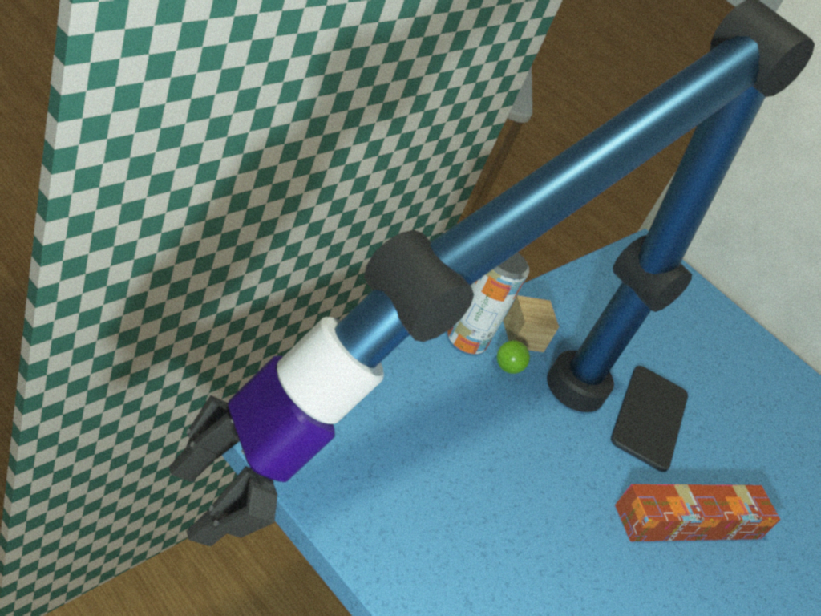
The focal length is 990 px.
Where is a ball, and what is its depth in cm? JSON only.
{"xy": [513, 357], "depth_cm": 116.8}
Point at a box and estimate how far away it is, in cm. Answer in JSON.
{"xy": [696, 512], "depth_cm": 107.1}
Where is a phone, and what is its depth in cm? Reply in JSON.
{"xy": [650, 418], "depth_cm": 121.0}
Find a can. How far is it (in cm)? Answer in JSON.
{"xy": [489, 305], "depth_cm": 113.9}
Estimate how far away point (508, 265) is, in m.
1.12
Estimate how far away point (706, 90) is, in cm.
81.1
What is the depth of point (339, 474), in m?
1.00
